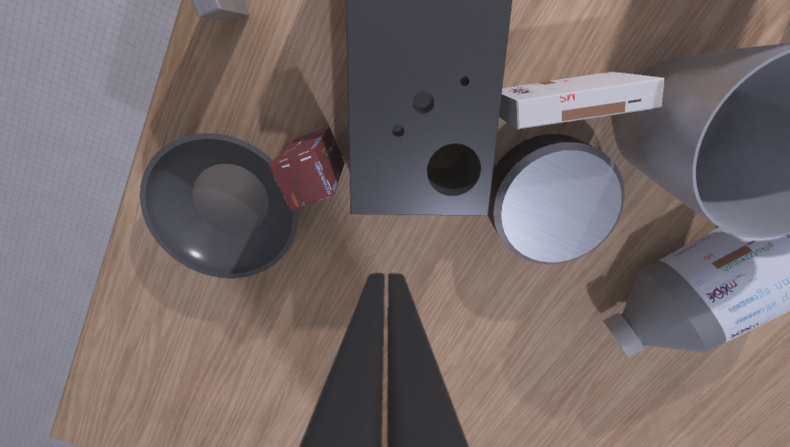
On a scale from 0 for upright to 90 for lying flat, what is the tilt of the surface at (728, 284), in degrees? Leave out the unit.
48
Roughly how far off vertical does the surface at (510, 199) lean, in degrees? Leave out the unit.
90
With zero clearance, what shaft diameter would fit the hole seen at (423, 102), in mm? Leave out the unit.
11
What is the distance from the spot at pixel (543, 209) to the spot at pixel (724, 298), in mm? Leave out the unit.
128
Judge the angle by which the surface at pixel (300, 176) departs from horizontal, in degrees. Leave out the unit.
0
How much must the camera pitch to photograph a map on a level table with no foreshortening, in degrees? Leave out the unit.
23
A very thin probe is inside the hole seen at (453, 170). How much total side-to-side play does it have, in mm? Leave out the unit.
30
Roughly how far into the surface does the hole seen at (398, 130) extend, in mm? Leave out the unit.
4
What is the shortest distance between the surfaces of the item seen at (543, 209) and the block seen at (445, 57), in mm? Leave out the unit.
11
